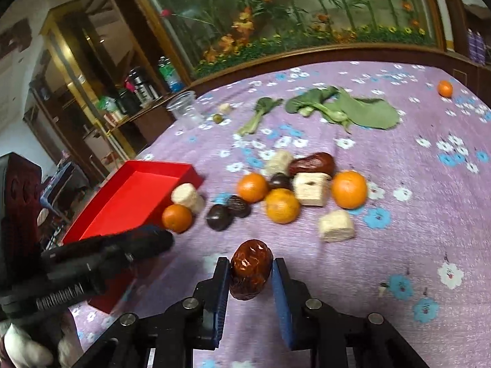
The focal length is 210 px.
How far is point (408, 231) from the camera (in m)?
0.14
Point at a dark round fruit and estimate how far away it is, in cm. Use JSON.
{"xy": [218, 217], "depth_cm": 21.2}
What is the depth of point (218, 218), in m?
0.21
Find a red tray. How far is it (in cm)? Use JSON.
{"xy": [135, 197], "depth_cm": 34.1}
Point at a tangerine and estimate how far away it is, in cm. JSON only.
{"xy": [348, 187], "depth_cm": 16.6}
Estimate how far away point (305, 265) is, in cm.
16.2
